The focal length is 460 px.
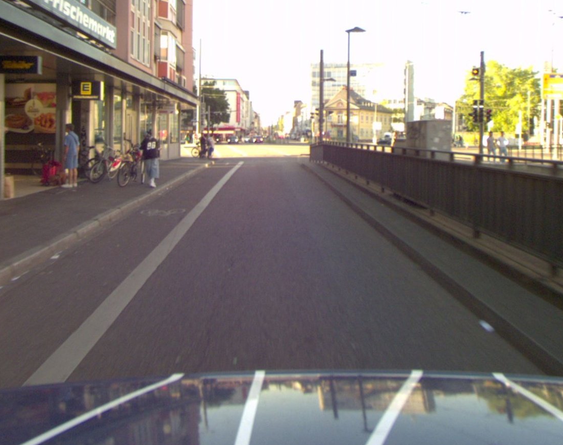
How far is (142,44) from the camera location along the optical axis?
16287 millimetres

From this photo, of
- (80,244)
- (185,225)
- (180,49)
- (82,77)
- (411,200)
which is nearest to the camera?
(80,244)

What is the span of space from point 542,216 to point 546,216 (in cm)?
4

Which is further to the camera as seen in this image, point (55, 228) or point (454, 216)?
point (55, 228)

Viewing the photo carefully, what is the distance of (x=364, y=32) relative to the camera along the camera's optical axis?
13.7 meters

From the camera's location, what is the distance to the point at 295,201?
1133 centimetres

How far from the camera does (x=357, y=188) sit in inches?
448

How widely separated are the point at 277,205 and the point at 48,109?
26.0ft

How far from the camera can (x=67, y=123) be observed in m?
11.9

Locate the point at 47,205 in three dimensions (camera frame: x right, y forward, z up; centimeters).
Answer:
(-515, 996, 38)

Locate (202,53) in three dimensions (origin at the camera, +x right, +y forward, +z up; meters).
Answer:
(-10.07, 54.02, 20.69)

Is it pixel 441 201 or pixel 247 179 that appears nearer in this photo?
pixel 441 201

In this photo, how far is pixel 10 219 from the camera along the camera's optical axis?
842cm

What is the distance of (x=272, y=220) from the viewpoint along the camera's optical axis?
29.6 ft

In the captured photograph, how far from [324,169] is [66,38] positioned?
35.8 feet

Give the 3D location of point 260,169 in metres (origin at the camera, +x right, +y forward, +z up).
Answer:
(-1.09, 20.96, 2.42)

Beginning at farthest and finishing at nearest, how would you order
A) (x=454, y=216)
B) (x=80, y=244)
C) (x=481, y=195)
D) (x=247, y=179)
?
(x=247, y=179) > (x=80, y=244) > (x=454, y=216) > (x=481, y=195)

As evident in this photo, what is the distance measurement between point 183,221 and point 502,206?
592 cm

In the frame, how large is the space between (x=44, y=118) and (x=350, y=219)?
996 cm

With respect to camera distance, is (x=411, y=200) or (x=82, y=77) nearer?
(x=411, y=200)

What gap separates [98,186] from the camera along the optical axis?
12.9 m

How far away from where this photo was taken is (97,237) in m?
7.90

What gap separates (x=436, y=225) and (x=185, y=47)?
80.6 feet
